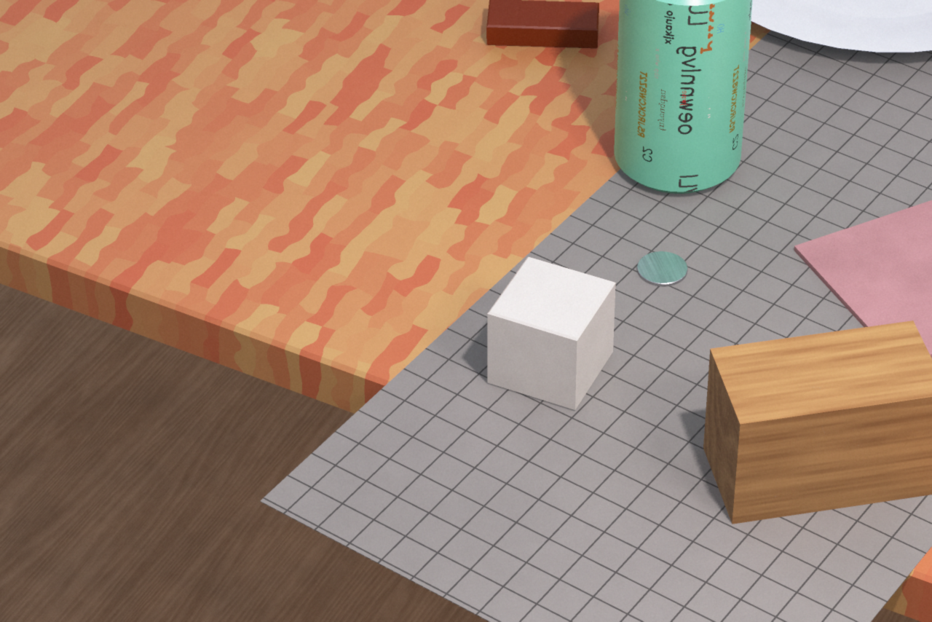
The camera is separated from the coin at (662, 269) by 4.3 ft.
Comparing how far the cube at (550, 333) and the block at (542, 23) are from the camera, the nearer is the cube.
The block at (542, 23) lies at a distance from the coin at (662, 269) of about 0.7 ft.
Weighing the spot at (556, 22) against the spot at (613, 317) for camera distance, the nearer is the spot at (613, 317).
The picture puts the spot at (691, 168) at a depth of 4.4 ft.
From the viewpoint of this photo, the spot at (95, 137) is 4.6 ft away.
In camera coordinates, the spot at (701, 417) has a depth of 4.1 ft.
